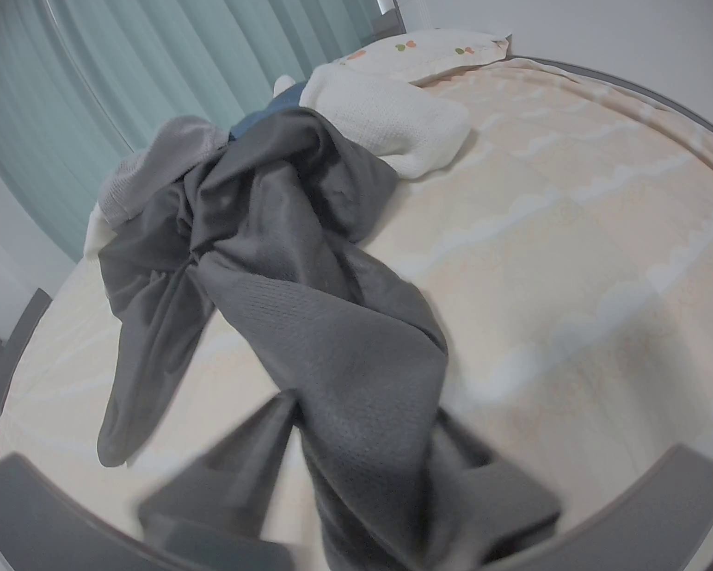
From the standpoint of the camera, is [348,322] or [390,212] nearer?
[348,322]

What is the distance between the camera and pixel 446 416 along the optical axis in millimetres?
84

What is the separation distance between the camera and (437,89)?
33.8cm

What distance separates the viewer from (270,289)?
9.8 centimetres

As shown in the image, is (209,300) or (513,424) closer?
(513,424)

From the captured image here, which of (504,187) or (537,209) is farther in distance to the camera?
(504,187)

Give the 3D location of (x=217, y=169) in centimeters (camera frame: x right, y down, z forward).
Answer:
(-9.6, -7.9, 13.7)

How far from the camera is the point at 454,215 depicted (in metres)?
0.15

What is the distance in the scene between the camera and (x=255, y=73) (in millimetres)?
925

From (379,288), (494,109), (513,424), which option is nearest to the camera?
(513,424)

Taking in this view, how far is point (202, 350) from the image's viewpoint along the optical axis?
0.15m

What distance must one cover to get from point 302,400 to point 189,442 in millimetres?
97

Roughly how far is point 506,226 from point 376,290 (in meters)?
0.09

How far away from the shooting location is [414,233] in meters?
0.15

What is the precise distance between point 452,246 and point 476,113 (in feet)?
0.74

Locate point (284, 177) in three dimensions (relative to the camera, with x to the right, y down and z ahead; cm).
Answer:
(-4.4, -6.6, 13.4)

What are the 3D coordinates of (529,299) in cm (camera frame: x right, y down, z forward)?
(8.1, 0.8, 9.9)

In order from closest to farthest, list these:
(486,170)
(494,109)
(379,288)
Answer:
(379,288) < (486,170) < (494,109)

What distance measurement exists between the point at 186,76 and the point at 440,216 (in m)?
1.61

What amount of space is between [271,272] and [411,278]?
0.08 meters

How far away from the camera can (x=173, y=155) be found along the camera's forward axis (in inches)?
7.15

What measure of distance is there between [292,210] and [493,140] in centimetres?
20.1

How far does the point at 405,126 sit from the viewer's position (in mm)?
158
